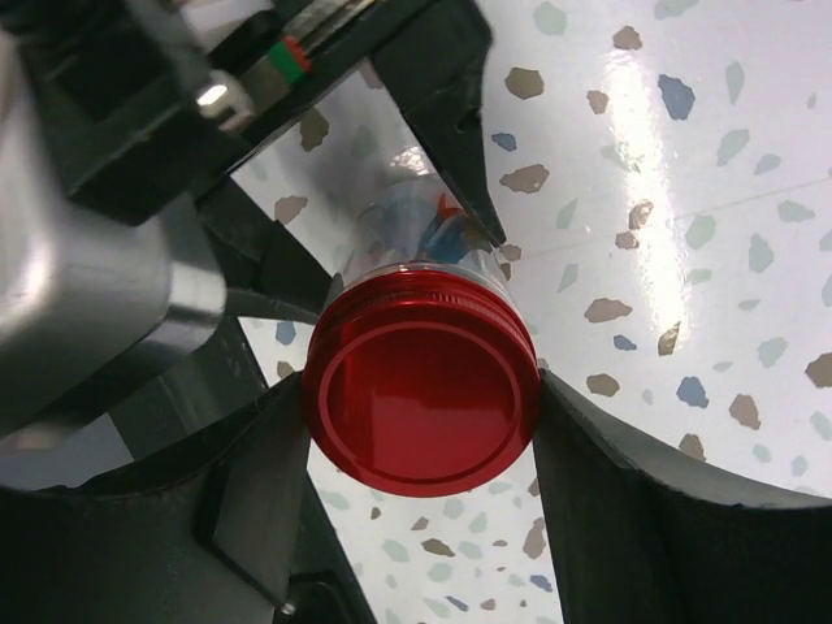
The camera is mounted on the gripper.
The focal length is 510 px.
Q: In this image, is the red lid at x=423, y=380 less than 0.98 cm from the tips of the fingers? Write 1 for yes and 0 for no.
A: 0
